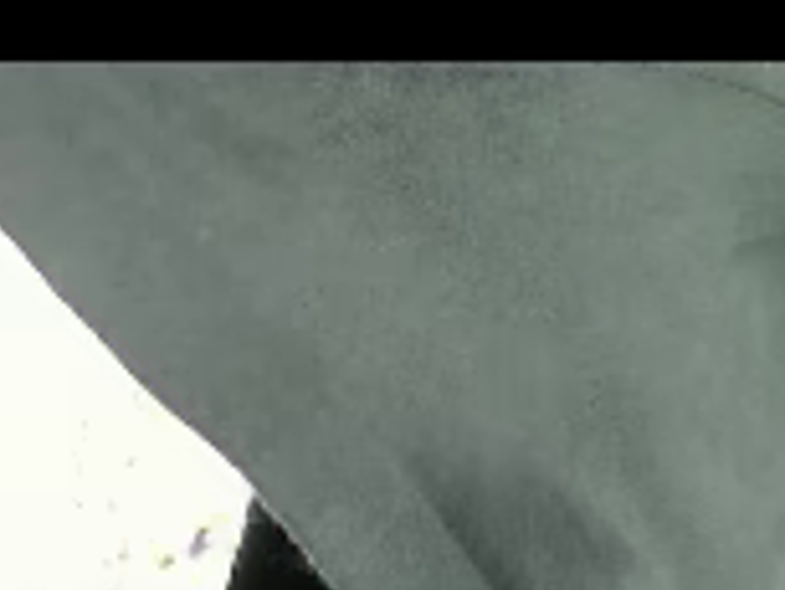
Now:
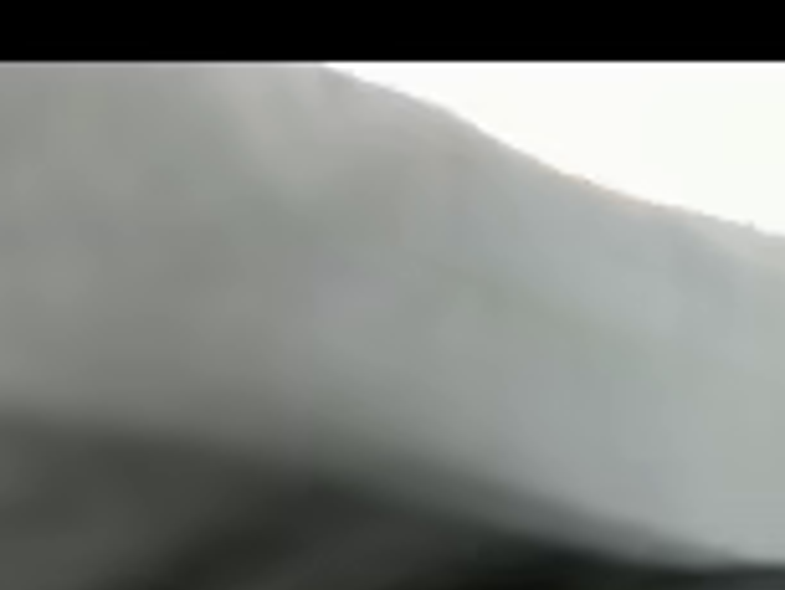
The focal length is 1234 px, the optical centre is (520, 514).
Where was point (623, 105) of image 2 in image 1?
out of view
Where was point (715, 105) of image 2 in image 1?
out of view
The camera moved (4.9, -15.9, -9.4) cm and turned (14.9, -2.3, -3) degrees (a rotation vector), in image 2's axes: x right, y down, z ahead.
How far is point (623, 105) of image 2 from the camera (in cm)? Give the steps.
In image 1: out of view, so can't triangulate
Estimated depth ≈ 30.1 cm
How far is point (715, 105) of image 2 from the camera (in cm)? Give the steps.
In image 1: out of view, so can't triangulate
Estimated depth ≈ 32.3 cm
